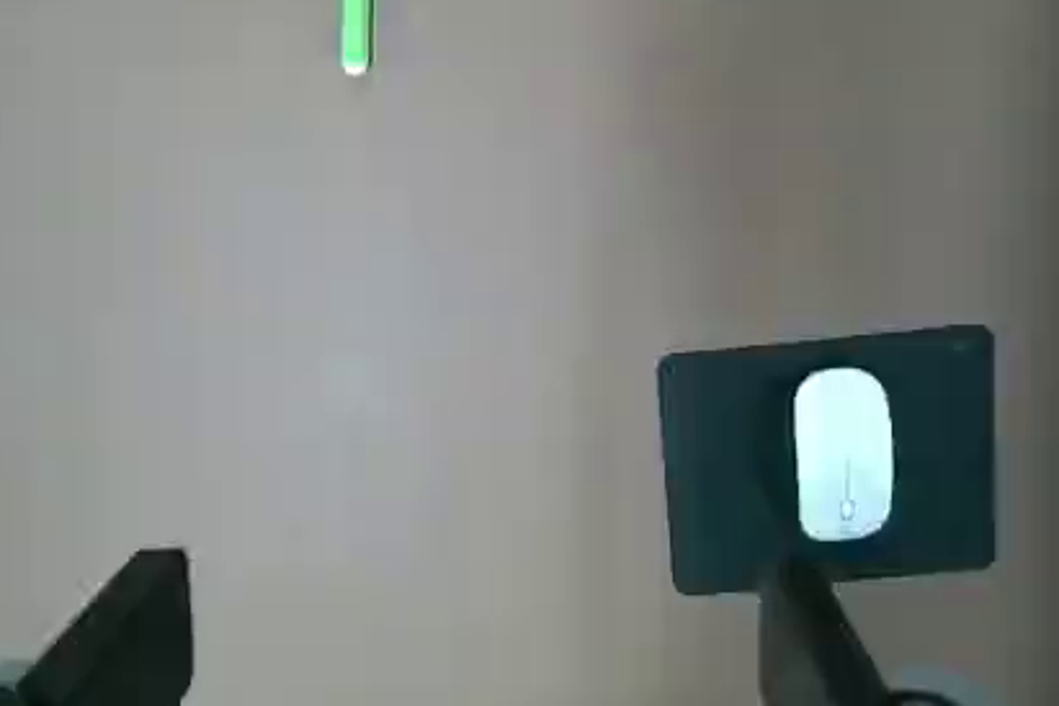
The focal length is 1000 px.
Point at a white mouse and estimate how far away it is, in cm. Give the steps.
Location: (843, 410)
Endpoints: (843, 369), (843, 539)
Size in pixels = 539 - 369 = 170 px
Actual size: about 10.9 cm
Depth = focal length * actual size / size in pixels = 1000 * 10.9 / 170 = 64.1 cm
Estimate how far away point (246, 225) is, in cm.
60.0
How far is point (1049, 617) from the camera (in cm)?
64.6
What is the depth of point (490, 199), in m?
0.60
